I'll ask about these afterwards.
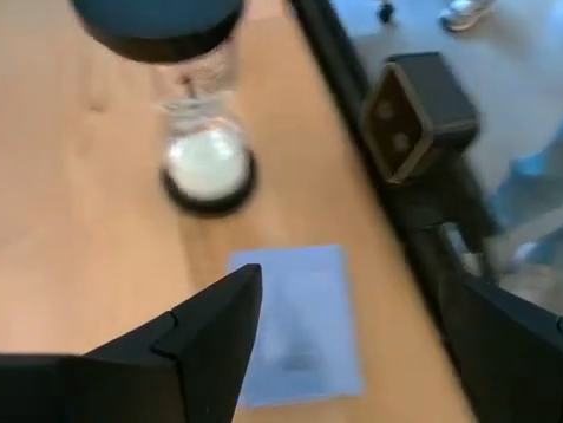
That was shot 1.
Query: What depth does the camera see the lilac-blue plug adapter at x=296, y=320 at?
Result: approx. 138mm
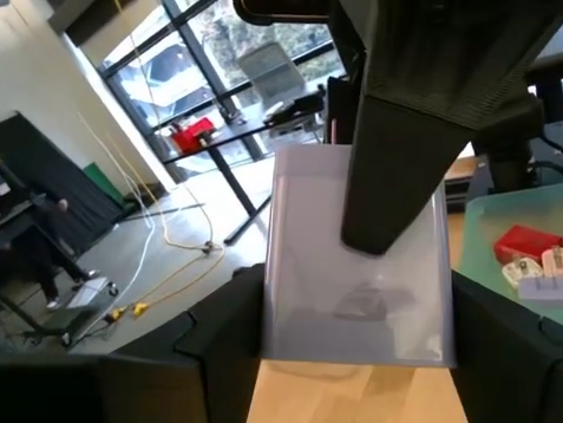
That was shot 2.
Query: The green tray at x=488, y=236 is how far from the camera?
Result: approx. 448mm
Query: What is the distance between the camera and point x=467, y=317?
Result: approx. 80mm
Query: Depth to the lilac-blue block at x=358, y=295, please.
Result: approx. 88mm
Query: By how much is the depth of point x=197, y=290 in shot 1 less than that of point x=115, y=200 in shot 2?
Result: 5322mm
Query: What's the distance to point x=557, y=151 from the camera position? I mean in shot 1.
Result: approx. 706mm
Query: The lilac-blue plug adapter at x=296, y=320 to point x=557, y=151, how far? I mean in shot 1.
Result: approx. 799mm
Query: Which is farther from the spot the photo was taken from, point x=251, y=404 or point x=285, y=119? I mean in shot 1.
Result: point x=285, y=119
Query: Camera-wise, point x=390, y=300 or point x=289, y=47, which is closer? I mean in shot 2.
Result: point x=390, y=300
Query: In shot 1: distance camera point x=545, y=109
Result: approx. 1343mm
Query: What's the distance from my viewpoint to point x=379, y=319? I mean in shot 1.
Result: approx. 166mm
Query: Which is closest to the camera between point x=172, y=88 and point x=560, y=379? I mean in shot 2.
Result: point x=560, y=379
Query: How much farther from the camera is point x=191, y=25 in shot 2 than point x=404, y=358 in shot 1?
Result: 3789mm
